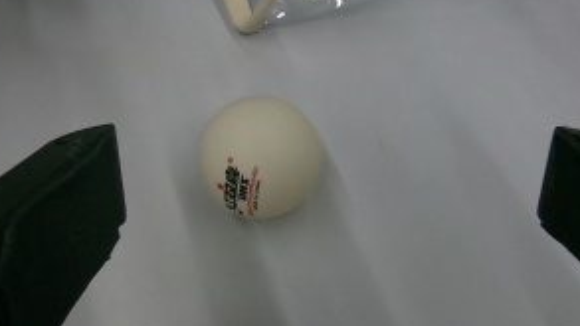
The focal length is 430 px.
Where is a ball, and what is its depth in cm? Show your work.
Pixel: (262, 157)
Opposite edges: (217, 114), (304, 201)
Size in the image = √((304 - 217)² + (201 - 114)²) = 123 px
Physical size ≈ 3.8 cm
Distance = focal length × physical size / size in the image = 430 × 3.8 / 123 = 13.3 cm
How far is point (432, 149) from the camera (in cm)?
16.7
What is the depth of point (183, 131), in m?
0.17
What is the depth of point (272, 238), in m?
0.15
